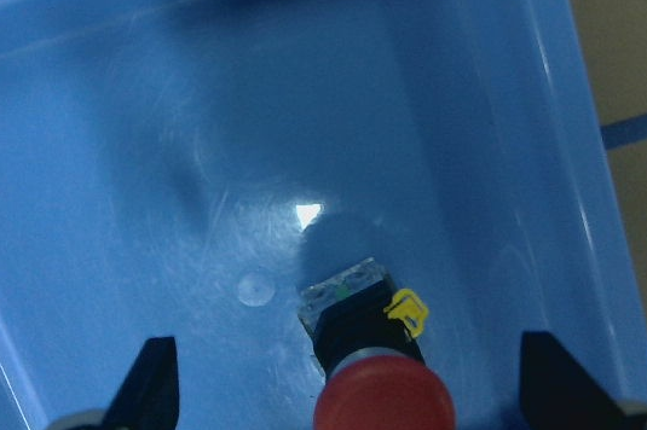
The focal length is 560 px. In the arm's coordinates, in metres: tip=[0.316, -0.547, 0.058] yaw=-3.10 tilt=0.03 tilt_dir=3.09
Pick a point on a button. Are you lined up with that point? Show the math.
Button: pixel (376, 362)
Where the gripper would land: (344, 346)
Offset right in the image ~ 0.008 m
Offset up in the image ~ 0.001 m
Image right, in the arm's axes = (cos(yaw), sin(yaw)) = (cos(-3.10), sin(-3.10)) = (-0.999, -0.042)
Image up, in the arm's axes = (-sin(yaw), cos(yaw)) = (0.042, -0.999)
Move = offset right * image right + offset up * image up = 0.008 * (-0.999, -0.042) + 0.001 * (0.042, -0.999) = (-0.008, -0.001) m
Target = tip + move = (0.316, -0.547) + (-0.008, -0.001) = (0.308, -0.548) m
Length of the move = sqrt((-0.008)**2 + (-0.001)**2) = 0.008 m
Lined up (within 0.02 m)? 0.008 < 0.02, so yes
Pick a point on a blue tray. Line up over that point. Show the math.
Blue tray: pixel (154, 96)
Where the gripper would land: (344, 346)
Offset right in the image ~ -0.062 m
Offset up in the image ~ 0.072 m
Image right, in the arm's axes = (cos(yaw), sin(yaw)) = (cos(-3.10), sin(-3.10)) = (-0.999, -0.042)
Image up, in the arm's axes = (-sin(yaw), cos(yaw)) = (0.042, -0.999)
Move = offset right * image right + offset up * image up = -0.062 * (-0.999, -0.042) + 0.072 * (0.042, -0.999) = (0.065, -0.069) m
Target = tip + move = (0.316, -0.547) + (0.065, -0.069) = (0.381, -0.616) m
Length of the move = sqrt(0.065**2 + (-0.069)**2) = 0.095 m
Already lined up (within 0.02 m)? 0.095 >= 0.02, so no
